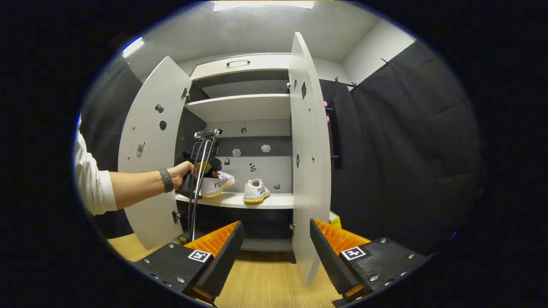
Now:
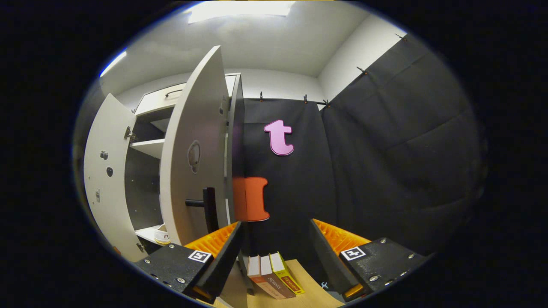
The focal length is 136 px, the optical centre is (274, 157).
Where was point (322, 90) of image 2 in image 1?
[347, 74]
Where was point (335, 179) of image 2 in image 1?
[365, 148]
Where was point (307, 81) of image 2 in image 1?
[333, 66]
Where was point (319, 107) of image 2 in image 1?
[349, 88]
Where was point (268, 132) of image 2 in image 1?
hidden
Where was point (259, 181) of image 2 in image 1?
hidden
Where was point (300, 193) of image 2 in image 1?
[337, 158]
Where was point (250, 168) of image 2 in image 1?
hidden
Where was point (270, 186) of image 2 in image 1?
hidden
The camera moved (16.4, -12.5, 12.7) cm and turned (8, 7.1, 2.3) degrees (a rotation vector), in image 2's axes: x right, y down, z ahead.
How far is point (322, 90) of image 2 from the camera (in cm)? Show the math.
Match in image 1: (347, 74)
Lens distortion: too large to triangulate
Depth by eye ~ 155.2 cm
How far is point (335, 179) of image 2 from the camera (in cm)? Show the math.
Match in image 1: (365, 148)
Lens distortion: too large to triangulate
Depth by eye ~ 78.0 cm
